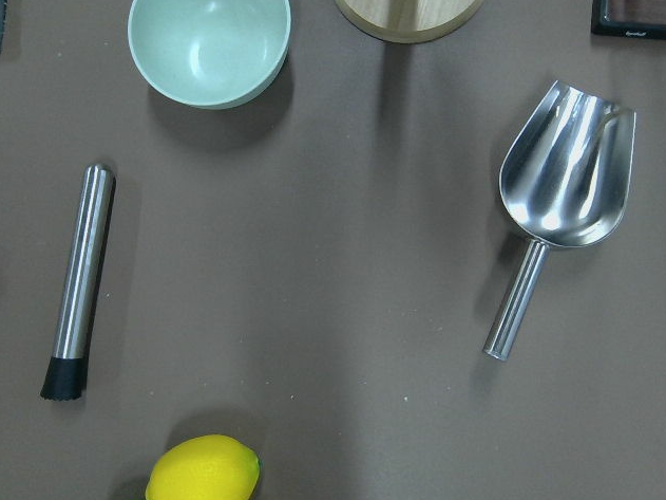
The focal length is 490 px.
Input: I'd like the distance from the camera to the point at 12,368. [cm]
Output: About 44.7 cm.
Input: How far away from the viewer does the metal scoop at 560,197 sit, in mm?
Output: I'd say 391 mm.
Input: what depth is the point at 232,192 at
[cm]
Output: That's 44.0 cm.
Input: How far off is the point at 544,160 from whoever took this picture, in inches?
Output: The camera is 15.5 in from the point at 544,160.
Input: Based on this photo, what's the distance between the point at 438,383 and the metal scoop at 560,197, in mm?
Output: It comes to 182 mm.
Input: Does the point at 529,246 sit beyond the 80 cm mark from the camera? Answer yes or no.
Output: no
